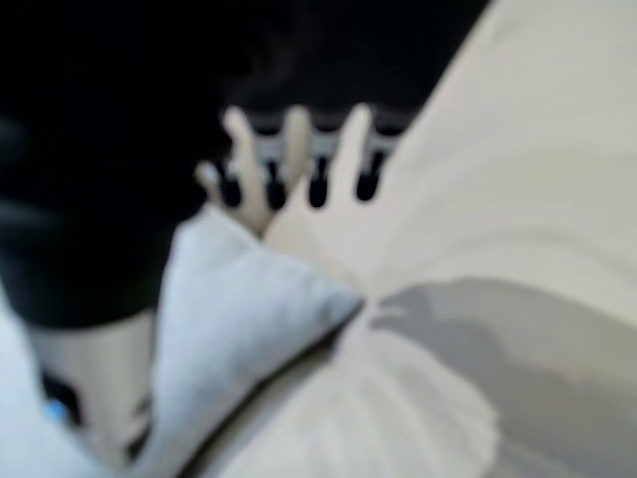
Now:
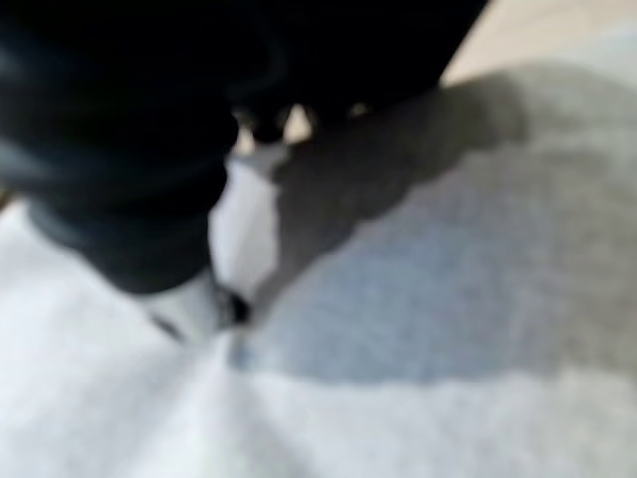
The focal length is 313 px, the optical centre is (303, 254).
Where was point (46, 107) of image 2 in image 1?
on the gripper
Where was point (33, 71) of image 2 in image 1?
on the gripper
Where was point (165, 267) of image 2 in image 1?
on the gripper
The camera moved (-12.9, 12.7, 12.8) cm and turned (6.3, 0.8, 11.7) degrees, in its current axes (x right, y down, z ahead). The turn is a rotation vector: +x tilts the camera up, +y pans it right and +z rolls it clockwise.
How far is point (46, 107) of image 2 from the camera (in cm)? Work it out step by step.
In image 1: it moves with the camera, so can't triangulate
Estimated depth ≈ 4.5 cm
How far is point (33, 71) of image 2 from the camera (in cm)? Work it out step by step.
In image 1: it moves with the camera, so can't triangulate
Estimated depth ≈ 4.1 cm
